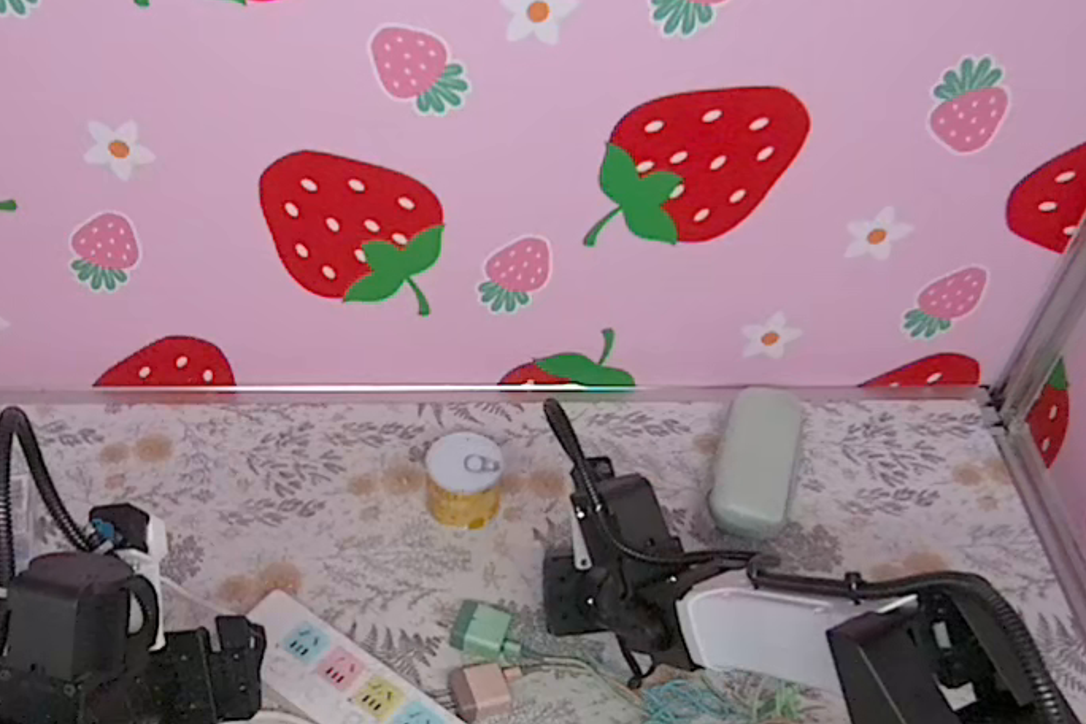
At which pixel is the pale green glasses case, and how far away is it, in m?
(758, 448), 1.162 m
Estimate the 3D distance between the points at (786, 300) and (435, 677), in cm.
54.4
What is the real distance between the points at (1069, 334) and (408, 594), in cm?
73.0
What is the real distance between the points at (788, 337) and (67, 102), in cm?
75.5
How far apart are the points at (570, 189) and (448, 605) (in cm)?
40.8
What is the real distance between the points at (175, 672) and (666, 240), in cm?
68.1
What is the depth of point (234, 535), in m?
1.127
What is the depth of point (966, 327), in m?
1.216
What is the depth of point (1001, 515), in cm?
114.7
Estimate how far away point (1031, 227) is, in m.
1.122
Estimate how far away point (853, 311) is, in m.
1.203
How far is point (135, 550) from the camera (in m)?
0.726
